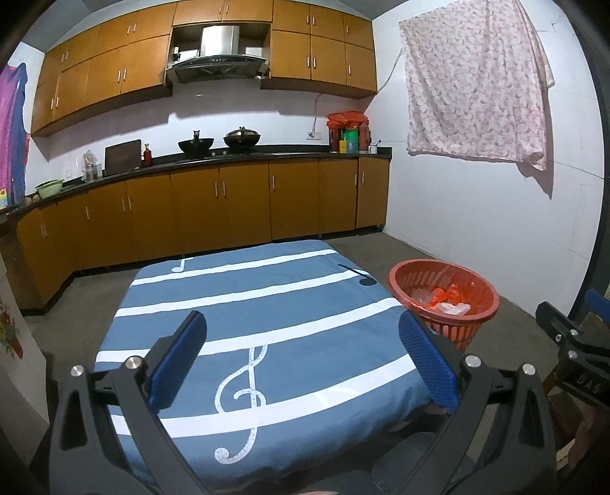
**Question:** Okay, the surface at column 463, row 264 versus the surface at column 359, row 119: which one's closer to the camera? Answer in JSON.
**Answer:** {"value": "surface at column 463, row 264"}

**Question:** From where this photo was taken, how far away is the surface at column 257, row 225 in cm? Answer in JSON.
**Answer:** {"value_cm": 182}

**Question:** Let me check the distance from the surface at column 134, row 296 to the surface at column 158, row 200. In cm, please. Answer in JSON.
**Answer:** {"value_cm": 134}

**Question:** In this picture, how far from the camera is the surface at column 370, row 250 in cm? Answer in JSON.
**Answer:** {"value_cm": 190}

